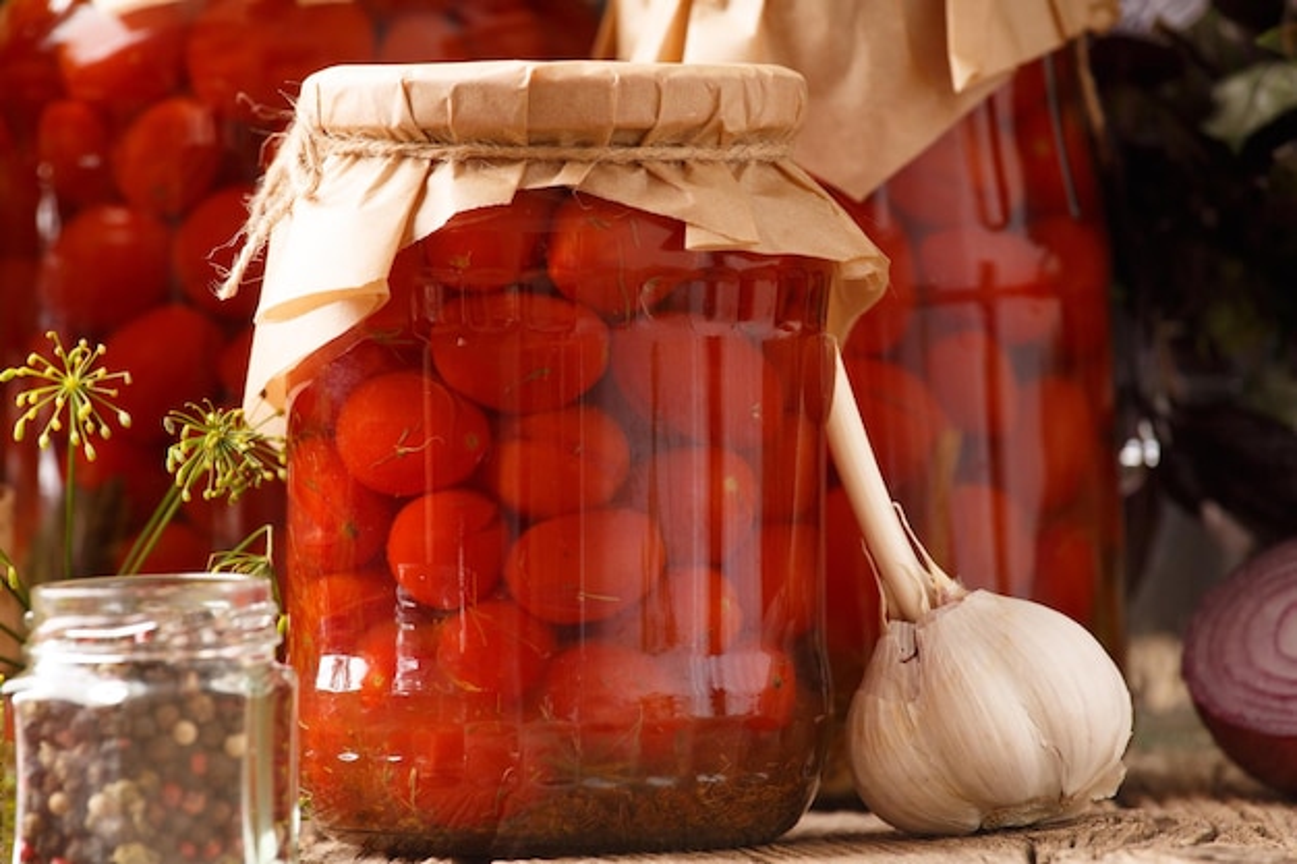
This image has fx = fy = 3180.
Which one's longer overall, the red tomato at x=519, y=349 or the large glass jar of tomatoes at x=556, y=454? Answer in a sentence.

Measured along its longest side, the larger of the red tomato at x=519, y=349 and the large glass jar of tomatoes at x=556, y=454 is the large glass jar of tomatoes.

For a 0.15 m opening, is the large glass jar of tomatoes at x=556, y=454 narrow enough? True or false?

True.

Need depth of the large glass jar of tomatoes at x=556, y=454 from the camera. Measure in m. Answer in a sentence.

The range from the camera to the large glass jar of tomatoes at x=556, y=454 is 0.582 m.

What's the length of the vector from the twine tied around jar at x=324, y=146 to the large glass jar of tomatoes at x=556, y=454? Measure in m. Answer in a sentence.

The actual distance between the twine tied around jar at x=324, y=146 and the large glass jar of tomatoes at x=556, y=454 is close to 0.073 m.

